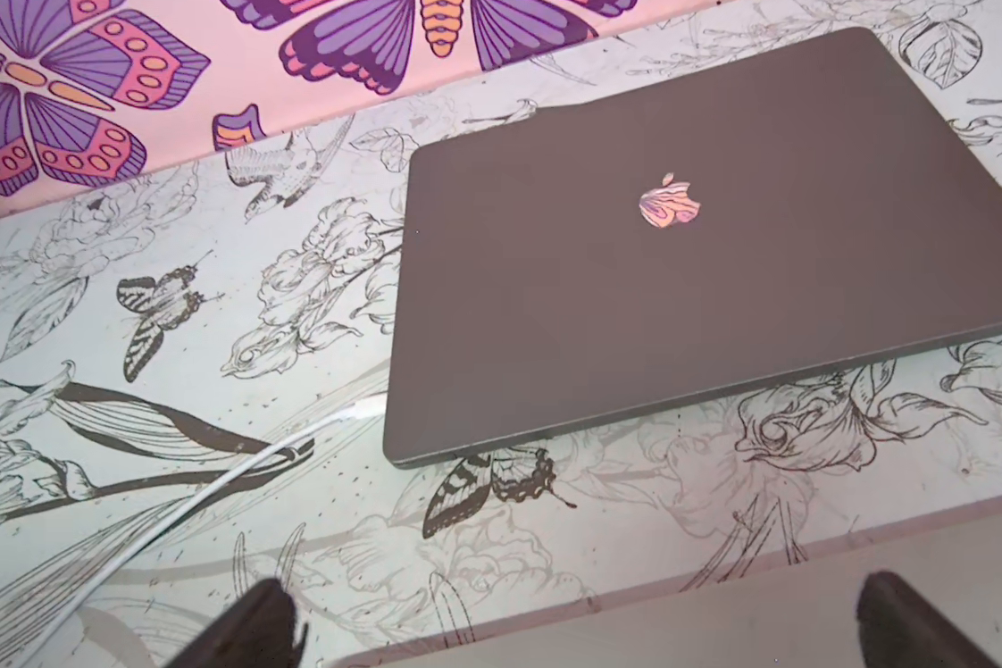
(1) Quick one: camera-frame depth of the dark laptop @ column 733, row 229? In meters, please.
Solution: It's about 0.304 m away.
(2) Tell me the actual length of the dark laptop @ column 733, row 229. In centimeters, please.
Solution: Probably 30.3 cm.
